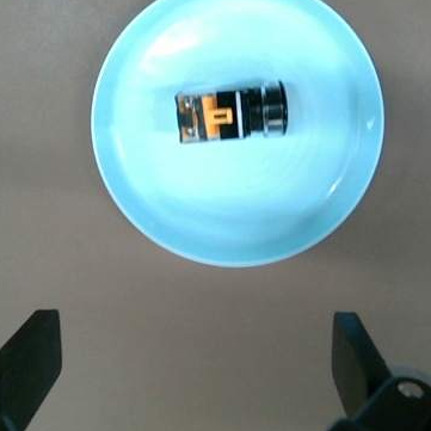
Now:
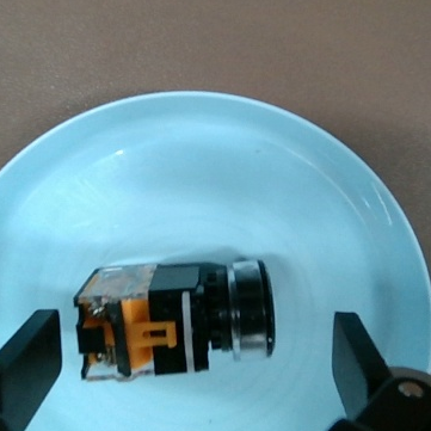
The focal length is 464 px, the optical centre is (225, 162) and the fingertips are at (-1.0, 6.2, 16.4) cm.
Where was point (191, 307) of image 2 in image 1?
[241, 100]
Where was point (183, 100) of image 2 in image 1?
out of view
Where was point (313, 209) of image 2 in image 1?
[311, 50]
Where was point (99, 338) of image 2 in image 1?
[189, 119]
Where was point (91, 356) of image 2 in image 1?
[184, 129]
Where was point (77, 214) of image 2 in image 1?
[167, 57]
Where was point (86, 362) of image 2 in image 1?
[182, 132]
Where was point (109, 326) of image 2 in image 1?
[194, 112]
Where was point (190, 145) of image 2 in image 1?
[234, 11]
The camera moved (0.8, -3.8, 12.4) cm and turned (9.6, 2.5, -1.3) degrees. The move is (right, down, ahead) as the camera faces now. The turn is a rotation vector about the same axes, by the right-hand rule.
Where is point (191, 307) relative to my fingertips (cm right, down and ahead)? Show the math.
In image 1: (241, 100)
Lens distortion: small
With the camera's turn undone = (241, 100) rotated by (-9.6, -2.5, 1.3) degrees = (221, 178)
Parallax in y = 178 − 307 = -129 px
Pixels from centre = 178 − 162 = 16 px
Depth = (focal length × move down − pixels from centre × move ahead) / parallax = (464 × (-3.8) − 16 × 12.4) / (-129) = (-1763.2 − 198.4) / (-129) = -1961.6 / (-129) = 15.2 cm
Right of the camera = (x − centre x) × depth / focal length = (191 − 225) × 15.2 / 464 = -1.1 cm
Down from the camera = (y − centre y) × depth / focal length = (307 − 162) × 15.2 / 464 = 4.8 cm
From the fingertips = (right, down, depth) − fingertips = (-1.1, 4.8, 15.2) − (-1.0, 6.2, 16.4) = (-0.1, -1.4, -1.2) cm
Between the fingers? maybe
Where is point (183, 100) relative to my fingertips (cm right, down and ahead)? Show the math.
In image 1: out of view, so can't triangulate
Depth ≈ 16.9 cm
Right of the camera = (x − centre x) × depth / focal length = (183 − 225) × 16.9 / 464 = -1.5 cm
Down from the camera = (y − centre y) × depth / focal length = (100 − 162) × 16.9 / 464 = -2.3 cm
From the fingertips = (right, down, depth) − fingertips = (-1.5, -2.3, 16.9) − (-1.0, 6.2, 16.4) = (-0.5, -8.5, 0.5) cm
Between the fingers? no
